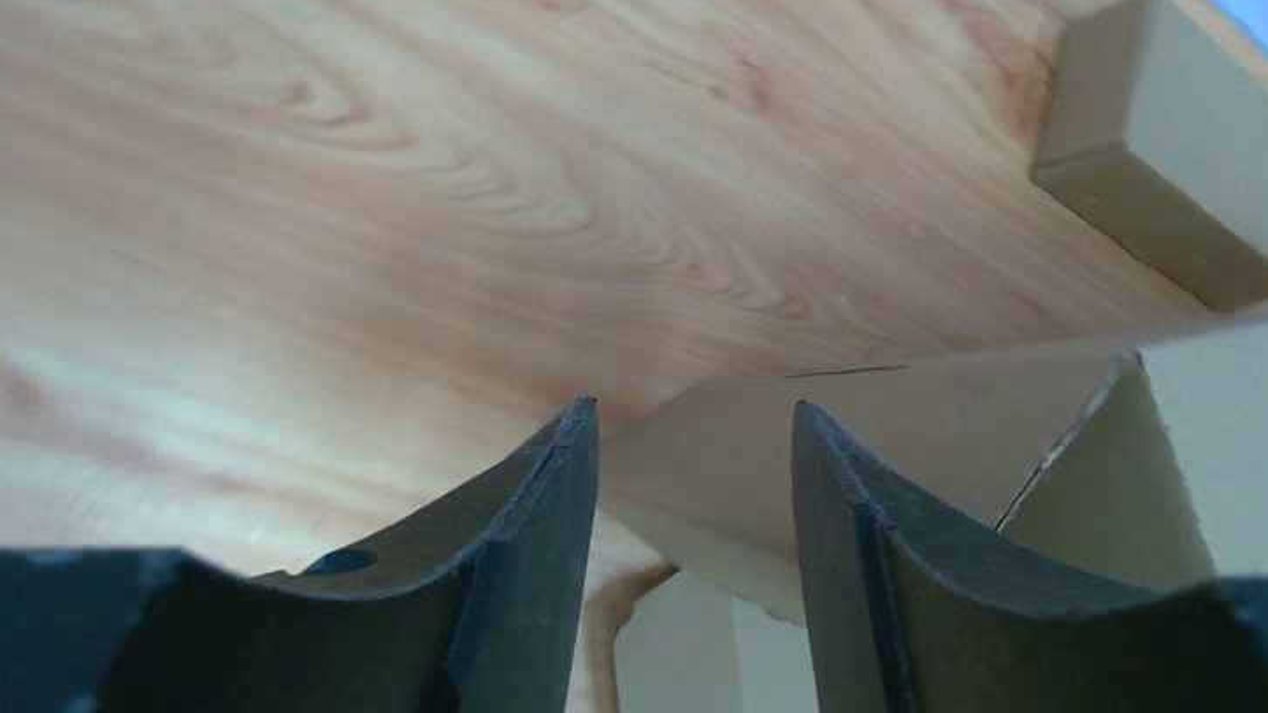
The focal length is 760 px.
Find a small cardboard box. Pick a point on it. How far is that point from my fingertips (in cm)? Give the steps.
Where the fingertips would meet: pixel (693, 416), depth ≈ 14.9 cm
Small cardboard box: pixel (1181, 160), depth ≈ 37.0 cm
Ahead = object depth - fingertip depth = 37.0 - 14.9 = 22.1 cm
Right of the fingertips ≈ 23.8 cm
Down from the fingertips ≈ -9.9 cm
Distance = √(ahead² + right² + down²) = √(22.1² + 23.8² + (-9.9)²) = 34.0 cm
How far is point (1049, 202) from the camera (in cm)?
40.3
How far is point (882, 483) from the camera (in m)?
0.103
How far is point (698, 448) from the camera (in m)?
0.237
